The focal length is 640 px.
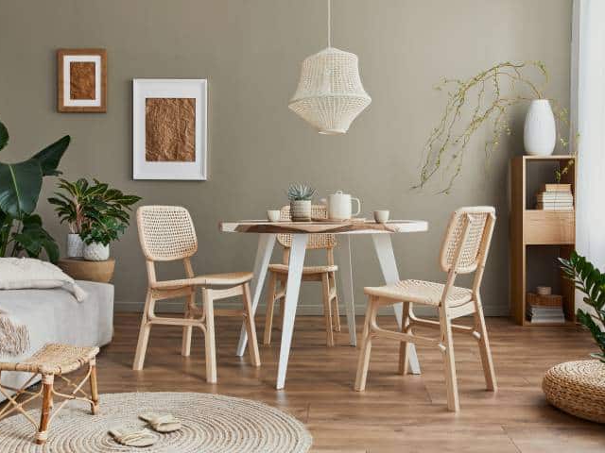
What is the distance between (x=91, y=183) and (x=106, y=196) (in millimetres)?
578

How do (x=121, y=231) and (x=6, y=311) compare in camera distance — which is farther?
(x=121, y=231)

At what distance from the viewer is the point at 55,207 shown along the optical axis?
4799 mm

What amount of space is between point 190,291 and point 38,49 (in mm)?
2642

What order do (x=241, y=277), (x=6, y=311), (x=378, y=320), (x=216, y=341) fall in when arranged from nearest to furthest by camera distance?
(x=6, y=311) < (x=241, y=277) < (x=216, y=341) < (x=378, y=320)

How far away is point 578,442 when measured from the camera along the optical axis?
212cm

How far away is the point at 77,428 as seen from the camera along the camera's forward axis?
2.22 meters

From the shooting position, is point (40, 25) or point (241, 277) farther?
point (40, 25)

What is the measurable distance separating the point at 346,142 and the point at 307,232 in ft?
6.73

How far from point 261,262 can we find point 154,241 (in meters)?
0.56

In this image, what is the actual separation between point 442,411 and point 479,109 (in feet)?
8.98

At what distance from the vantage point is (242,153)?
15.3 ft

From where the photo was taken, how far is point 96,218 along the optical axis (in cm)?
408

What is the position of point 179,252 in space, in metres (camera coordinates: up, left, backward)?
(-0.14, 0.64, -3.33)

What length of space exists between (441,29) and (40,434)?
3734 millimetres

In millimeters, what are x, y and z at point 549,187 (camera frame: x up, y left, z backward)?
(260, -1641, -4201)

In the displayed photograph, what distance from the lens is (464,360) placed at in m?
3.24

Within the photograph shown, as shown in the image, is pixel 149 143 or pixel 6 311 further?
pixel 149 143

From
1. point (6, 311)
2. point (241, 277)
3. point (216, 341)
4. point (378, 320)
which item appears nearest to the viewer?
point (6, 311)

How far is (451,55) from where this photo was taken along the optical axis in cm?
456

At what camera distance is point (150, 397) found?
2.60 meters

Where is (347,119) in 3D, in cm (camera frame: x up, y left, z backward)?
(55, -23, -325)

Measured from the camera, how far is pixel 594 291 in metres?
2.06
